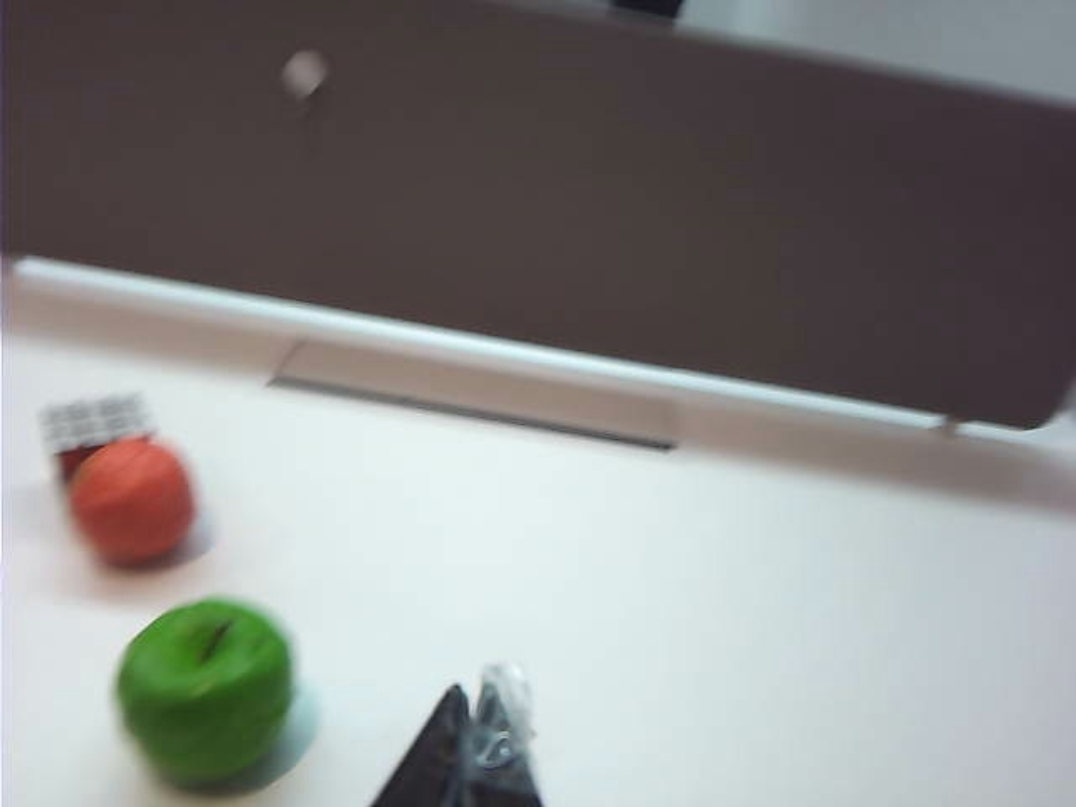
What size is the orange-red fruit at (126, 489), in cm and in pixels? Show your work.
True size ≈ 7.3 cm
Endpoints: (105, 446), (159, 554)
Size in pixels = √((159 − 105)² + (554 − 446)²) = 121 px
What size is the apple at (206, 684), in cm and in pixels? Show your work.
True size ≈ 8.1 cm
Endpoints: (160, 616), (257, 757)
Size in pixels = √((257 − 160)² + (757 − 616)²) = 171 px
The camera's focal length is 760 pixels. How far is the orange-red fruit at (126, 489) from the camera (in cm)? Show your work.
Distance = focal length × true size ÷ size in pixels = 760 × 7.3 ÷ 121 = 45.9 cm
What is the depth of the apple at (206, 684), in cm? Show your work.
Distance = focal length × true size ÷ size in pixels = 760 × 8.1 ÷ 171 = 36.0 cm
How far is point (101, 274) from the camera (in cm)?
82.0
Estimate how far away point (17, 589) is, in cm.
44.9
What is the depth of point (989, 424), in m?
0.830
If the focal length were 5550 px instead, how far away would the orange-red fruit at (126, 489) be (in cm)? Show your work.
Distance = focal length × true size ÷ size in pixels = 5550 × 7.3 ÷ 121 = 334.8 cm
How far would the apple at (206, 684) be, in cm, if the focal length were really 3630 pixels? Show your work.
Distance = focal length × true size ÷ size in pixels = 3630 × 8.1 ÷ 171 = 171.9 cm
